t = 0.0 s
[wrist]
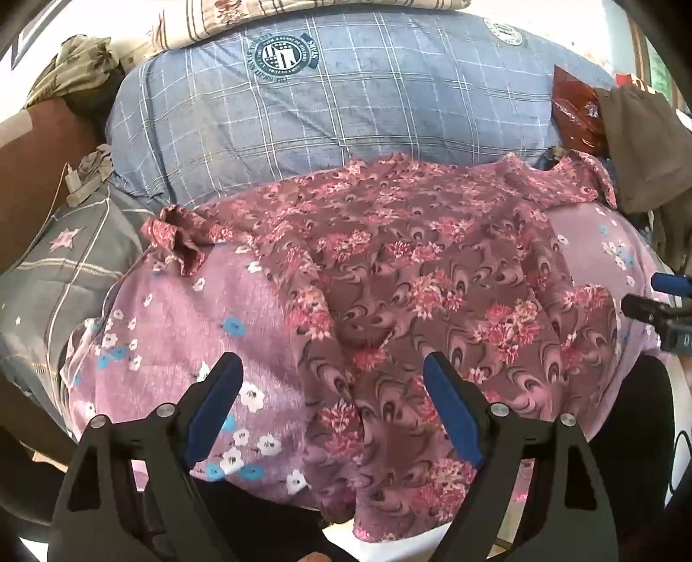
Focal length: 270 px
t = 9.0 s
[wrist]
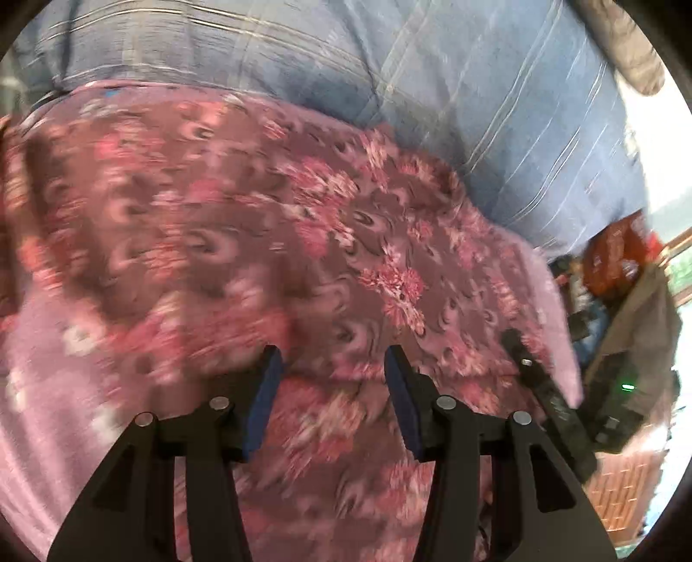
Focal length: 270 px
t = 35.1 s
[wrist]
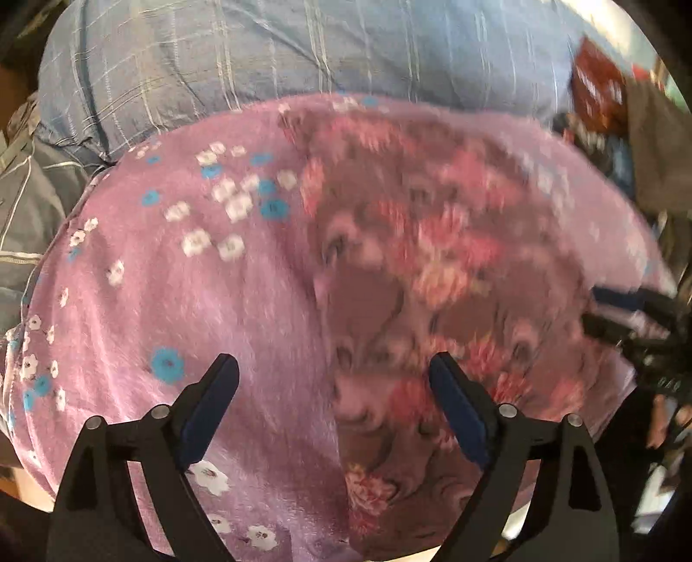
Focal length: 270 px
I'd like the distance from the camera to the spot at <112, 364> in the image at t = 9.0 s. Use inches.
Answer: Approx. 3 inches.
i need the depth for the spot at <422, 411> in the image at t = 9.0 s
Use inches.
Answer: Approx. 3 inches.
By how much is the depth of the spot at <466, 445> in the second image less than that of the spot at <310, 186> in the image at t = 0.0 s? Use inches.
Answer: 15 inches.
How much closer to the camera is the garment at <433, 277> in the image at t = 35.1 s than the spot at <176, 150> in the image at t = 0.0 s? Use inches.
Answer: 11 inches.
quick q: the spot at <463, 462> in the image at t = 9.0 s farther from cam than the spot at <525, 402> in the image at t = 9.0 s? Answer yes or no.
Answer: No.
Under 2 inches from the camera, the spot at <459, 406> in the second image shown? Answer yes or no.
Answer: No.
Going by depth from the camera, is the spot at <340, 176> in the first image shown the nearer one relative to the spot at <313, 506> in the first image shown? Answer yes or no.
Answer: No.
